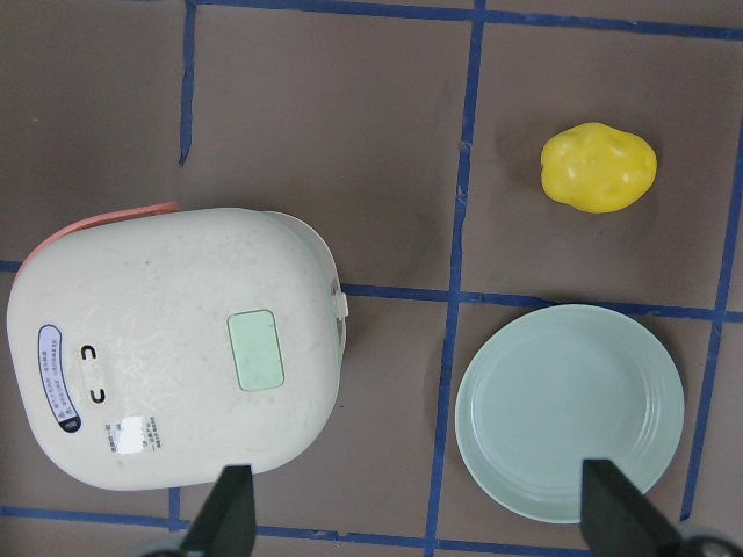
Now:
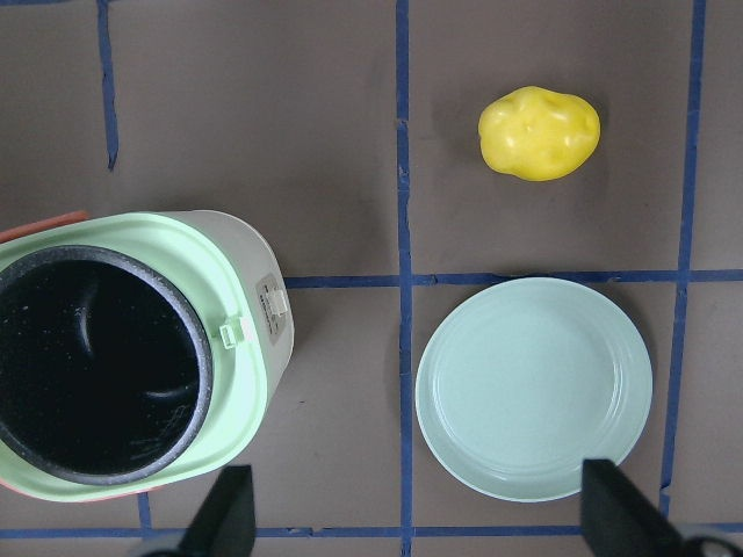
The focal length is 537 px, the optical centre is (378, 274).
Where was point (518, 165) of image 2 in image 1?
[577, 196]
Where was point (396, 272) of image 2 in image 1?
[446, 287]
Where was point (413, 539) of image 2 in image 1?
[436, 551]
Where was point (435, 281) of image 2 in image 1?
[483, 300]
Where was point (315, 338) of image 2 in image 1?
[360, 345]
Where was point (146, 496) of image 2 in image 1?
[178, 490]
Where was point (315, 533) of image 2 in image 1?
[340, 537]
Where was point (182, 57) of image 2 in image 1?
[262, 64]
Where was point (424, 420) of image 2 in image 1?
[461, 435]
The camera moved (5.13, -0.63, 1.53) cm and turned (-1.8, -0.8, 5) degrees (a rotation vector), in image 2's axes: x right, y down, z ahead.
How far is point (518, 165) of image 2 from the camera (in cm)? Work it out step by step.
Match in image 1: (577, 196)
Lens distortion: small
With the camera's turn undone = (577, 196) rotated by (1.8, 0.8, -5) degrees = (578, 161)
Parallax in x = 578 - 518 = 60 px
Pixels from centre = 578 - 378 = 200 px
Depth = (focal length * move right - pixels from centre * move ahead) / parallax = (537 * 5.13 - 200 * 1.53) / 60 = (2754.81 - 306) / 60 = 2448.81 / 60 = 40.8 cm
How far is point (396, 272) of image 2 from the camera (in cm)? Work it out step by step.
Match in image 1: (446, 287)
Lens distortion: small
With the camera's turn undone = (446, 287) rotated by (1.8, 0.8, -5) degrees = (454, 264)
Parallax in x = 454 - 396 = 58 px
Pixels from centre = 454 - 378 = 76 px
Depth = (focal length * move right - pixels from centre * move ahead) / parallax = (537 * 5.13 - 76 * 1.53) / 58 = (2754.81 - 116.28) / 58 = 2638.53 / 58 = 45.5 cm
